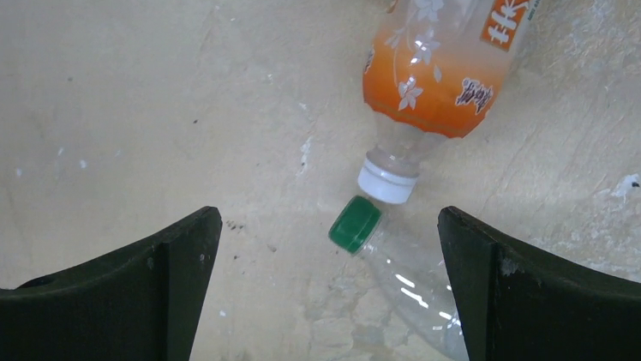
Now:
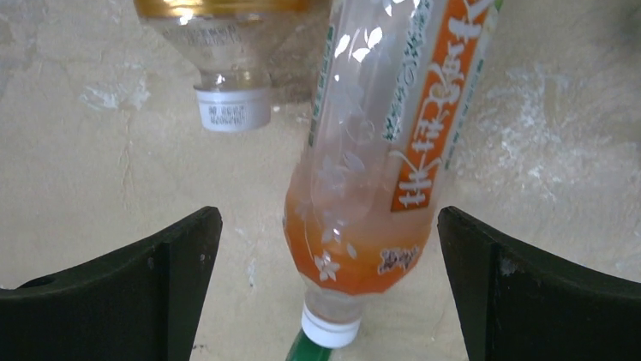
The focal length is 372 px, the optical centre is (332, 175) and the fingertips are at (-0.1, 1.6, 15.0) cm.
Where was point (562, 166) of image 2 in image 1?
[624, 62]
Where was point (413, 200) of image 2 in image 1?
[499, 36]
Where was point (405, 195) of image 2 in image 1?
[494, 28]
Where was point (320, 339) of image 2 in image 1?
[376, 191]
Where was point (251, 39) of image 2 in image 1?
out of view
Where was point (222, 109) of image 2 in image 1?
out of view
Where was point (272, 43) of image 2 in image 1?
out of view
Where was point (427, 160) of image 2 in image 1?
out of view
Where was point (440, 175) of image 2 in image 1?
[524, 24]
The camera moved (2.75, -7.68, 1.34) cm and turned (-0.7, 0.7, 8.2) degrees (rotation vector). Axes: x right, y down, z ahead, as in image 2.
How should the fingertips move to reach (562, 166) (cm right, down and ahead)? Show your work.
In image 1: (624, 62)
Lens distortion: small
Without the rotation = (624, 62) rotated by (0.7, -0.7, -8.2) degrees = (599, 18)
Parallax in y = 18 - 166 = -148 px
Pixels from centre = 18 - 175 = -157 px
Depth = (focal length * move down - pixels from centre * move ahead) / parallax = (372 * (-7.68) - (-157) * 1.34) / (-148) = (-2856.96 - (-210.38)) / (-148) = -2646.58 / (-148) = 17.9 cm
Right of the camera = (x - centre x) * depth / focal length = (562 - 332) * 17.9 / 372 = 11.1 cm
Down from the camera = (y - centre y) * depth / focal length = (166 - 175) * 17.9 / 372 = -0.4 cm
From the fingertips = (right, down, depth) - fingertips = (11.1, -0.4, 17.9) - (-0.1, 1.6, 15.0) = (11.2, -2.0, 2.9) cm
Between the fingers? no
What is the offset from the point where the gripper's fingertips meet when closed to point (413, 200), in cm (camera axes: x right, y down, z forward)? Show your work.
In image 1: (499, 36)
Lens distortion: small
Without the rotation = (499, 36) rotated by (0.7, -0.7, -8.2) degrees = (473, 9)
Parallax in y = 9 - 200 = -191 px
Pixels from centre = 9 - 175 = -166 px
Depth = (focal length * move down - pixels from centre * move ahead) / parallax = (372 * (-7.68) - (-166) * 1.34) / (-191) = (-2856.96 - (-222.44)) / (-191) = -2634.52 / (-191) = 13.8 cm
Right of the camera = (x - centre x) * depth / focal length = (413 - 332) * 13.8 / 372 = 3.0 cm
Down from the camera = (y - centre y) * depth / focal length = (200 - 175) * 13.8 / 372 = 0.9 cm
From the fingertips = (right, down, depth) - fingertips = (3.0, 0.9, 13.8) - (-0.1, 1.6, 15.0) = (3.1, -0.7, -1.2) cm
Between the fingers? maybe
